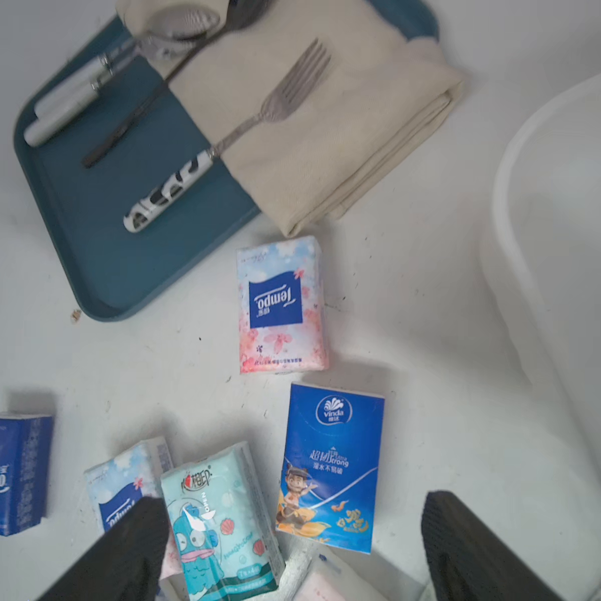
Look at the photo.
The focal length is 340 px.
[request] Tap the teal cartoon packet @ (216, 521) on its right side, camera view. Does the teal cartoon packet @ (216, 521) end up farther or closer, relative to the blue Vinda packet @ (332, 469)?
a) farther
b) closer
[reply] a
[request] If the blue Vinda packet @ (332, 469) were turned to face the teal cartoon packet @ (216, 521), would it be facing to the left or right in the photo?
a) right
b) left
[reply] b
